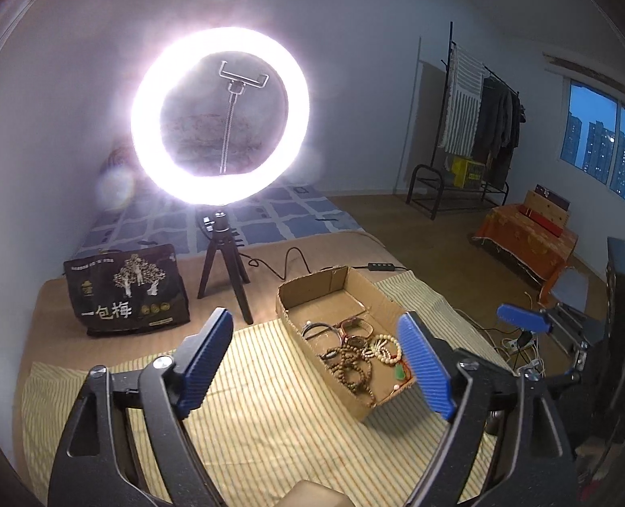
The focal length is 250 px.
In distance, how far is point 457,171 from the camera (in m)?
1.83

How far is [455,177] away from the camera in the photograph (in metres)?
1.87

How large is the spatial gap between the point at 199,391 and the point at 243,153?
1.107 ft

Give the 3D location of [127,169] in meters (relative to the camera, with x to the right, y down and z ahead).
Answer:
(-0.808, -0.360, 0.815)

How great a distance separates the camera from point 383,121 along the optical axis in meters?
1.76

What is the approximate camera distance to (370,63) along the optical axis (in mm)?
1424

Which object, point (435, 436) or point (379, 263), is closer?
point (435, 436)

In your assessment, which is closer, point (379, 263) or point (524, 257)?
point (379, 263)

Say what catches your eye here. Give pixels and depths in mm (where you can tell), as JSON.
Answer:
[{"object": "green pendant", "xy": [400, 371], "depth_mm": 348}, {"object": "watch", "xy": [355, 327], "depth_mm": 434}, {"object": "striped yellow cloth", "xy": [248, 420], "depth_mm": 274}, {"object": "cardboard box", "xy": [312, 287], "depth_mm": 472}, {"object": "bed", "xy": [55, 291]}, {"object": "pale bead bracelet", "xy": [387, 349]}]

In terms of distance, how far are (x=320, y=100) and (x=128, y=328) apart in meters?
1.71

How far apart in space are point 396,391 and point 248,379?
0.700ft

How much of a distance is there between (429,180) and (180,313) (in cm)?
203.3

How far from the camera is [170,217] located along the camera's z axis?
2.510ft

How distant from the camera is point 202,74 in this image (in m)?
0.23

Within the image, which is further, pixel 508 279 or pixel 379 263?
pixel 508 279

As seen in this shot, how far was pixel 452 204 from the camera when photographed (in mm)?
2126

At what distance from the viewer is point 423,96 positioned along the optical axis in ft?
5.68

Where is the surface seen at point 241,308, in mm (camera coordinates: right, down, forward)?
(-128, 100, 429)
